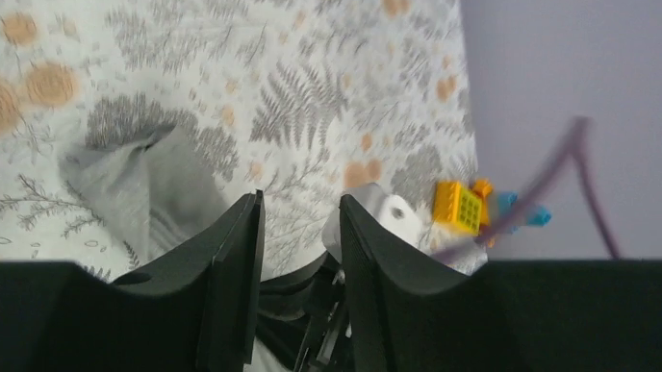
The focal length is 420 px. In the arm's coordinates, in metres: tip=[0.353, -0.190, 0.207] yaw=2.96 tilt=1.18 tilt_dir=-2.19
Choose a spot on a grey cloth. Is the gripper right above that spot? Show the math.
Grey cloth: at (142, 182)
Where the gripper would land: (113, 195)
Offset right in the picture ≈ 0.017 m
Offset up in the picture ≈ 0.009 m
Picture right, in the arm's axes = (cos(yaw), sin(yaw)) = (cos(2.96), sin(2.96)) = (-0.984, 0.181)
Picture up, in the arm's axes = (-sin(yaw), cos(yaw)) = (-0.181, -0.984)
Move = offset right × picture right + offset up × picture up = 0.017 × (-0.984, 0.181) + 0.009 × (-0.181, -0.984) = (-0.018, -0.006) m
New position = tip + move = (0.353, -0.190) + (-0.018, -0.006) = (0.335, -0.196) m
Distance to move = √((-0.018)² + (-0.006)²) = 0.019 m
Lined up (within 0.02 m)? 0.019 < 0.02, so yes
